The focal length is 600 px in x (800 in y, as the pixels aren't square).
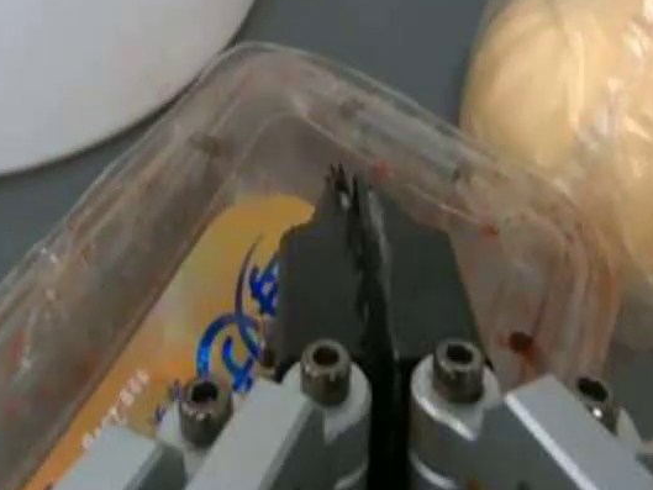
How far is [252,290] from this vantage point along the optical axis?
5.56 inches

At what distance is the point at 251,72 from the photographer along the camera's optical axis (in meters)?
0.21

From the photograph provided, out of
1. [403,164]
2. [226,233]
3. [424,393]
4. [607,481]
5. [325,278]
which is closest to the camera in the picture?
[607,481]

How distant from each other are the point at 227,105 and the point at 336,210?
0.274ft

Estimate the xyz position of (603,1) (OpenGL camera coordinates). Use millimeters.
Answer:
(67, 44, -145)

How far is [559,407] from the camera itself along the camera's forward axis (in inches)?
3.15

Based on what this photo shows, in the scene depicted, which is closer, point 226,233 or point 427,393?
point 427,393

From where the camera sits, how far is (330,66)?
0.706ft

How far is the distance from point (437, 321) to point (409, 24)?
144 mm

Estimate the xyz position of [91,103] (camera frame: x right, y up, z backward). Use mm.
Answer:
(-74, 34, -185)

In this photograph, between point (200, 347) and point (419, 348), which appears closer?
point (419, 348)

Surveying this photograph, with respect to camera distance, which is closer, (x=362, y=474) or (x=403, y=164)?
(x=362, y=474)

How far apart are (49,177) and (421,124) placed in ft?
0.40

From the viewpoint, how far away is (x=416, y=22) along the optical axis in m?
0.23

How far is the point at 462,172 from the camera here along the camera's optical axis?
6.95 inches

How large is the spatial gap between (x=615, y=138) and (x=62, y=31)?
0.477ft

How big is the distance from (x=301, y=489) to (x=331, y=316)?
0.03m

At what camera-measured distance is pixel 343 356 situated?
9.7cm

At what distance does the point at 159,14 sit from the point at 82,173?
0.05 metres

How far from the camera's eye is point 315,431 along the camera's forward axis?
85mm

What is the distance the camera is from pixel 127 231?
0.18 metres

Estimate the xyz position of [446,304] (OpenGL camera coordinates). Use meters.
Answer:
(0.021, -0.008, -0.109)

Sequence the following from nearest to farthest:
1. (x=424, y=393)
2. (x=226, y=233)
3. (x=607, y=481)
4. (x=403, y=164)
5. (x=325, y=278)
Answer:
1. (x=607, y=481)
2. (x=424, y=393)
3. (x=325, y=278)
4. (x=226, y=233)
5. (x=403, y=164)
